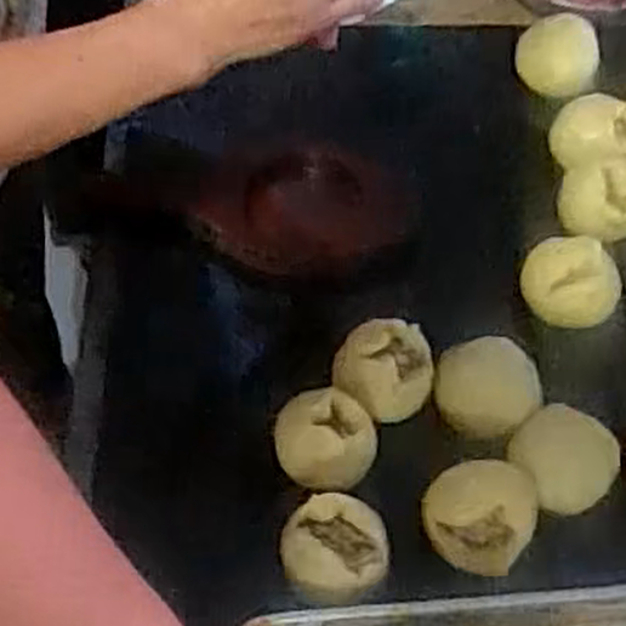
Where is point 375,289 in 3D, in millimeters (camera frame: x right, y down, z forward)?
(54, -20, 808)

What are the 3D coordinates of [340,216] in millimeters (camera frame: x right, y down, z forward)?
(23, -83, 809)

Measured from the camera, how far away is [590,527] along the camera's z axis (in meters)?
0.77

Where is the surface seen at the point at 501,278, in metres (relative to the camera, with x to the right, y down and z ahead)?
(0.163, -0.029, 0.813)

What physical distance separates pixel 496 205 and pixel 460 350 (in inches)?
5.95

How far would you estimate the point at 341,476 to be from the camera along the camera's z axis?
0.66 m

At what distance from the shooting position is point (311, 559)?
0.61 metres

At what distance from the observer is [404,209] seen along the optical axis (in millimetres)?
807

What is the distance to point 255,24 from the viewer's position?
588 mm

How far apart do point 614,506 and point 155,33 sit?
50.6 cm

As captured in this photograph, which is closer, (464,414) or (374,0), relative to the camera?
(374,0)

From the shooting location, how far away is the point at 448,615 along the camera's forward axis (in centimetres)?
61.6

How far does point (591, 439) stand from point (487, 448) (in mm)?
75

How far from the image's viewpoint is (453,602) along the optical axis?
0.60 metres

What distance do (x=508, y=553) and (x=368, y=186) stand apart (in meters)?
0.34

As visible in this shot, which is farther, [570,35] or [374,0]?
[570,35]

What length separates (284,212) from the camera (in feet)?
2.66

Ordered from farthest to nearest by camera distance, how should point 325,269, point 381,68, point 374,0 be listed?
point 381,68 > point 325,269 > point 374,0

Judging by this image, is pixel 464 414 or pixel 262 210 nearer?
pixel 464 414

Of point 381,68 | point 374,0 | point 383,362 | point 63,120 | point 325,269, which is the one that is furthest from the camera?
point 381,68

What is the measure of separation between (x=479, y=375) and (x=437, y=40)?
1.376 feet

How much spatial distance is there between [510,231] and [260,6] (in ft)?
1.01

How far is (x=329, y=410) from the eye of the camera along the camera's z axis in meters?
0.66
